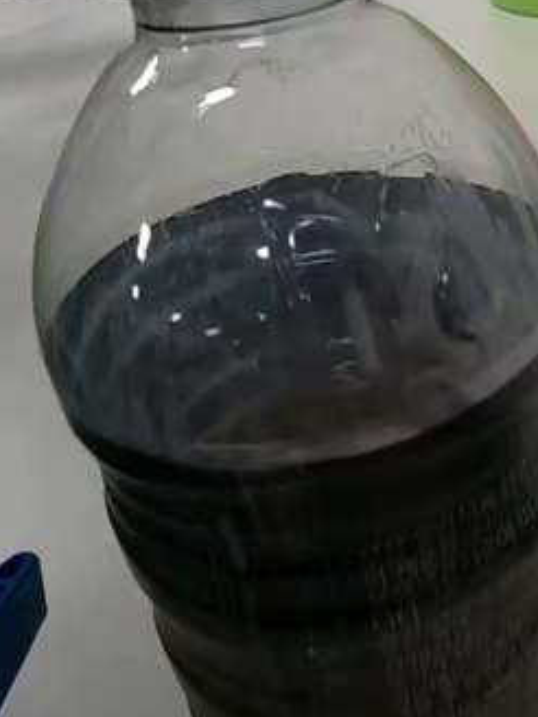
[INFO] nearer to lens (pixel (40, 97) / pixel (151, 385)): pixel (151, 385)
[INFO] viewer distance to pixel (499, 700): 4.8 in
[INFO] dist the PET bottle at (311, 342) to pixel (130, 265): 0.9 in
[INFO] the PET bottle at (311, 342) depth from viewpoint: 3.5 in
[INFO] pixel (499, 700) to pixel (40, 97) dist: 22.6 in
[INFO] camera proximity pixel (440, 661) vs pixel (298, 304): pixel (298, 304)
